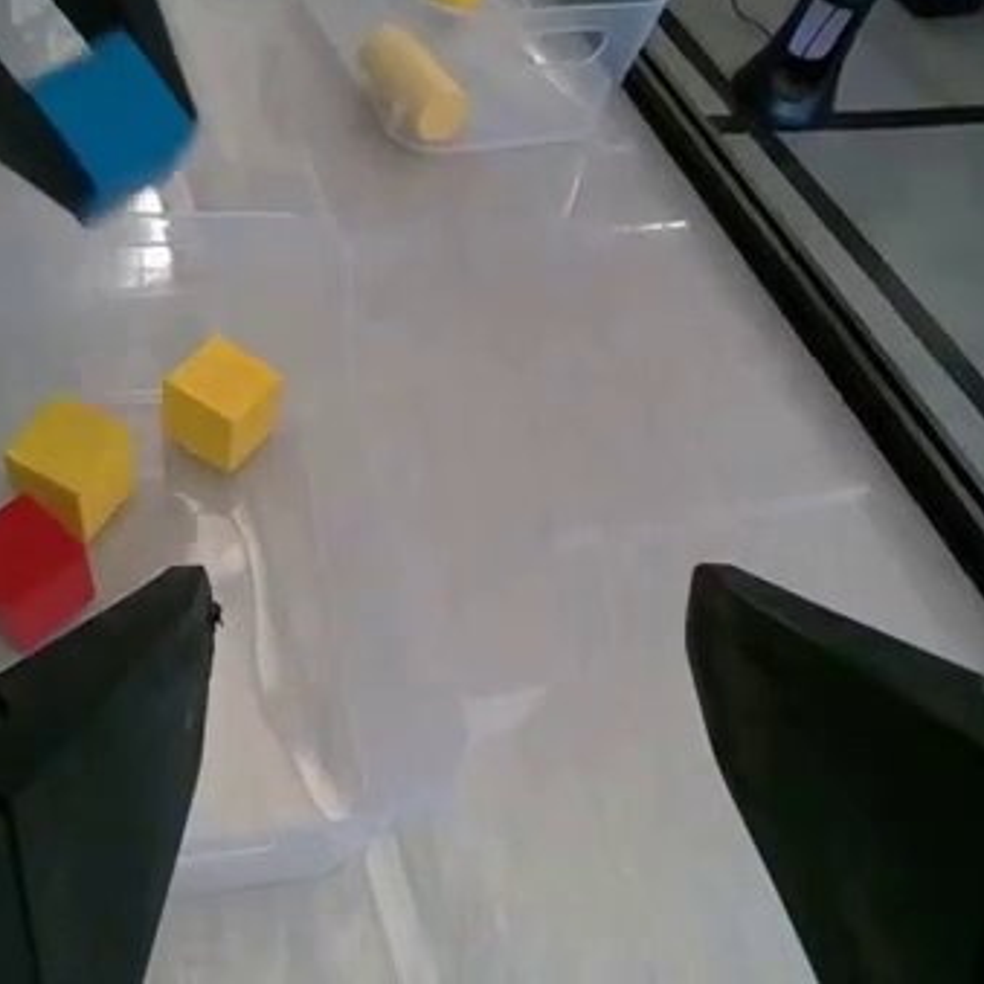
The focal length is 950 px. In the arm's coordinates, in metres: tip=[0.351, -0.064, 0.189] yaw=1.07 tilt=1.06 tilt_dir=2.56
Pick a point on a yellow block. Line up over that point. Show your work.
Yellow block: at (74, 448)
Spot straight below the gripper: (299, 980)
Offset right in the picture ≈ -0.082 m
Offset up in the picture ≈ 0.142 m
Picture right, in the arm's axes = (cos(yaw), sin(yaw)) = (cos(1.07), sin(1.07)) = (0.480, 0.877)
Picture up, in the arm's axes = (-sin(yaw), cos(yaw)) = (-0.877, 0.480)
Move = offset right × picture right + offset up × picture up = -0.082 × (0.480, 0.877) + 0.142 × (-0.877, 0.480) = (-0.164, -0.004) m
Target = tip + move = (0.351, -0.064) + (-0.164, -0.004) = (0.187, -0.068) m
Distance to move = √((-0.164)² + (-0.004)²) = 0.164 m
Lined up already (within 0.02 m)? 0.164 ≥ 0.02, so no
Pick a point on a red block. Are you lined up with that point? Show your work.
Red block: at (21, 561)
Spot straight below the gripper: (299, 980)
Offset right in the picture ≈ -0.089 m
Offset up in the picture ≈ 0.100 m
Picture right, in the arm's axes = (cos(yaw), sin(yaw)) = (cos(1.07), sin(1.07)) = (0.480, 0.877)
Picture up, in the arm's axes = (-sin(yaw), cos(yaw)) = (-0.877, 0.480)
Move = offset right × picture right + offset up × picture up = -0.089 × (0.480, 0.877) + 0.100 × (-0.877, 0.480) = (-0.130, -0.030) m
Target = tip + move = (0.351, -0.064) + (-0.130, -0.030) = (0.221, -0.094) m
Distance to move = √((-0.130)² + (-0.030)²) = 0.133 m
Lined up (within 0.02 m)? 0.133 ≥ 0.02, so no
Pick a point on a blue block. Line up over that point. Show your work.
Blue block: at (111, 108)
Spot straight below the gripper: (299, 980)
Offset right in the picture ≈ -0.065 m
Offset up in the picture ≈ 0.150 m
Picture right, in the arm's axes = (cos(yaw), sin(yaw)) = (cos(1.07), sin(1.07)) = (0.480, 0.877)
Picture up, in the arm's axes = (-sin(yaw), cos(yaw)) = (-0.877, 0.480)
Move = offset right × picture right + offset up × picture up = -0.065 × (0.480, 0.877) + 0.150 × (-0.877, 0.480) = (-0.163, 0.015) m
Target = tip + move = (0.351, -0.064) + (-0.163, 0.015) = (0.188, -0.049) m
Distance to move = √((-0.163)² + 0.015²) = 0.164 m
Lined up already (within 0.02 m)? 0.164 ≥ 0.02, so no
